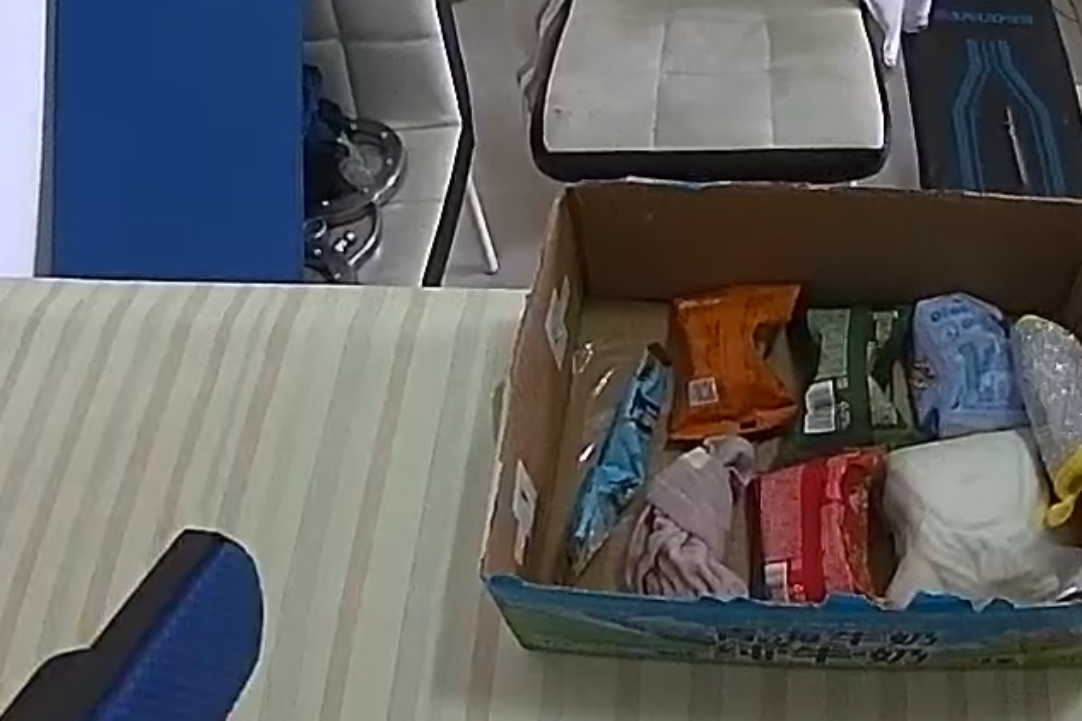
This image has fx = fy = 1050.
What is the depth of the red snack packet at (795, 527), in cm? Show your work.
Physical size ≈ 6.1 cm
Endpoints: (756, 530), (869, 524)
Size in the image = √((869 − 756)² + (530 − 524)²) = 113 px
Distance from the camera = focal length × physical size ÷ size in the image = 1050 × 6.1 ÷ 113 = 56.7 cm
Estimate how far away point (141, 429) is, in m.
0.63
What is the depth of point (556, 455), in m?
0.60
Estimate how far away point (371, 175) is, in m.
1.18
